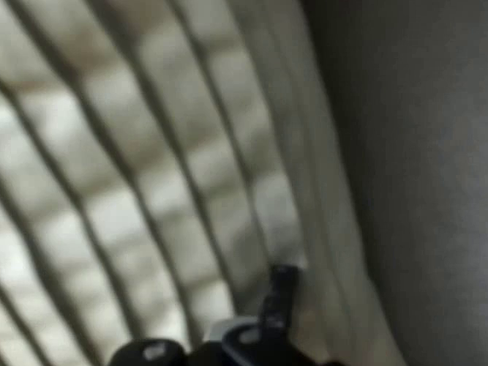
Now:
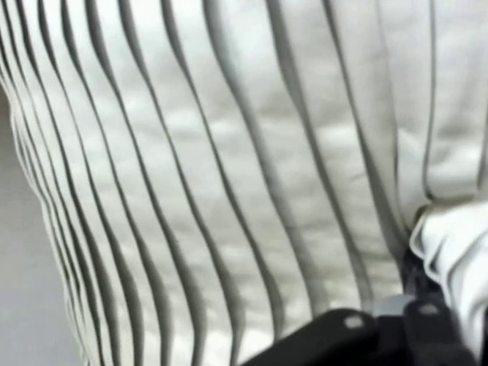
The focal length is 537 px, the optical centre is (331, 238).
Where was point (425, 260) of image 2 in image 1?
moved
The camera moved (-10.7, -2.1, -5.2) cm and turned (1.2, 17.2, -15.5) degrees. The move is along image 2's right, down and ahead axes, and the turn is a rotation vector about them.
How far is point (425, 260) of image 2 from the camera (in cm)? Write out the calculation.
In image 1: it moved, so can't triangulate
Depth by eye ≈ 15.3 cm
